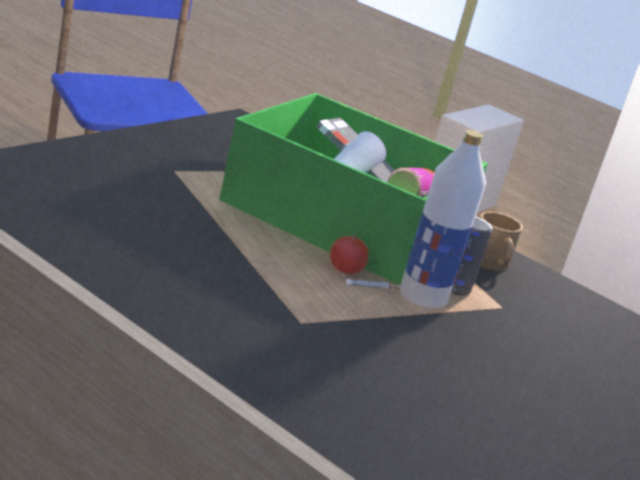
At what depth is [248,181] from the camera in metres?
1.993

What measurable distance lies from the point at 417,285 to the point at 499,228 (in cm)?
26.8

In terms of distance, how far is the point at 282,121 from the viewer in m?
2.122

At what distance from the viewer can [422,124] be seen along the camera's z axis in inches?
207.45

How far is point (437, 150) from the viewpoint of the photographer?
2106mm

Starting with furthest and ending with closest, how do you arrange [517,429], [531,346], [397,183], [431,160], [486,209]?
[486,209]
[431,160]
[397,183]
[531,346]
[517,429]

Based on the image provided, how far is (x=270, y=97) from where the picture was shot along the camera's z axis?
200.87 inches

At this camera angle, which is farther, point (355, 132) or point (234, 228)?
point (355, 132)

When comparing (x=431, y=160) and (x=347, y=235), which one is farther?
(x=431, y=160)

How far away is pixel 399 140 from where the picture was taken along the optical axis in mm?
2142

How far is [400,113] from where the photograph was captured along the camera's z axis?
17.542 feet

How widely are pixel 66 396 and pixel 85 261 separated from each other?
0.541m

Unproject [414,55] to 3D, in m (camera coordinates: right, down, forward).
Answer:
(0.574, -1.121, 6.439)

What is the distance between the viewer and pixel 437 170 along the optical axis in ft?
5.816

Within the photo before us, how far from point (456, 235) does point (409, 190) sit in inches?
6.78

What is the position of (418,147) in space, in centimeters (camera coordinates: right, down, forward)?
(19.8, -18.6, 212.5)

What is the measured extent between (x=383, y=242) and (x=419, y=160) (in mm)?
311

